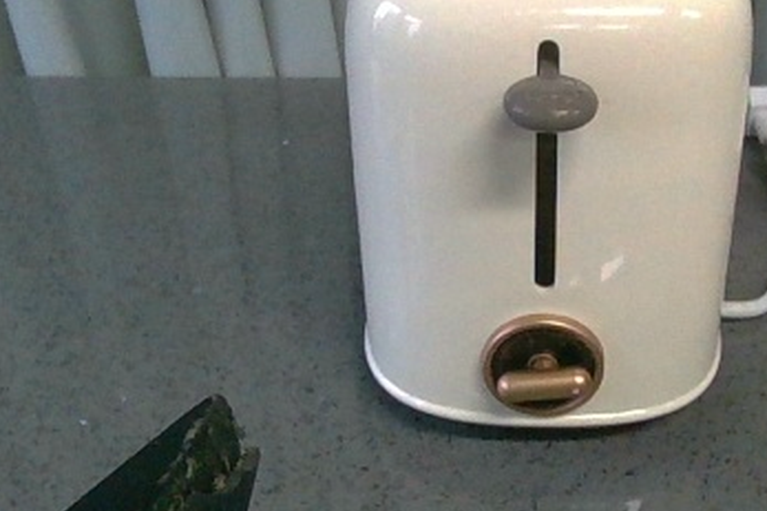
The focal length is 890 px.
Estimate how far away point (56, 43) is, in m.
0.621
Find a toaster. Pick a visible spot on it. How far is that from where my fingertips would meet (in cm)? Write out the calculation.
Where the fingertips would meet: pixel (589, 409), depth ≈ 10.2 cm
Toaster: pixel (549, 89), depth ≈ 22.2 cm
Forward = object depth − fingertip depth = 22.2 − 10.2 = 12.0 cm
Right of the fingertips ≈ 0.0 cm
Down from the fingertips ≈ -5.5 cm
Straight-line distance = √(forward² + right² + down²) = √(12.0² + 0.0² + (-5.5)²) = 13.2 cm
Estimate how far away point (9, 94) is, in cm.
59.6
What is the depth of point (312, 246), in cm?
42.6
